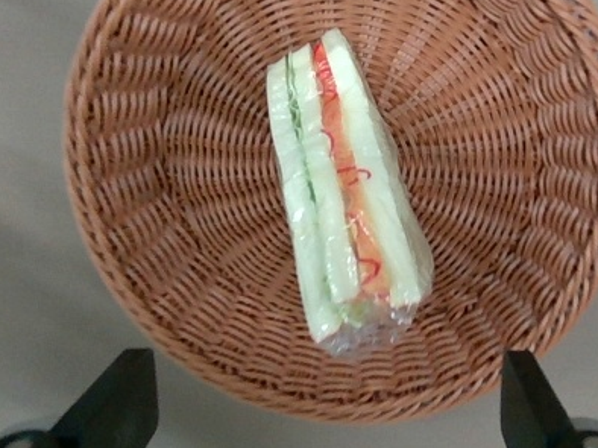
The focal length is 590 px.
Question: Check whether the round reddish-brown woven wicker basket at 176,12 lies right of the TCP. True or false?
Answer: false

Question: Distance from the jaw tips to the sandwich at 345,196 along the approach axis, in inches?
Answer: Approx. 3.9 in.

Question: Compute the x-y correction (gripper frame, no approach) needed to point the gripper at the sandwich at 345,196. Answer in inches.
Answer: 0.1 in to the left and 1.0 in up.

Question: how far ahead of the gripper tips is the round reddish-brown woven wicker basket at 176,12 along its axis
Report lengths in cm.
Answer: Roughly 16.8 cm.

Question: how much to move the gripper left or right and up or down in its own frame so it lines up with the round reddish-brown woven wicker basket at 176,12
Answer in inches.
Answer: 3.7 in to the left and 4.3 in up.

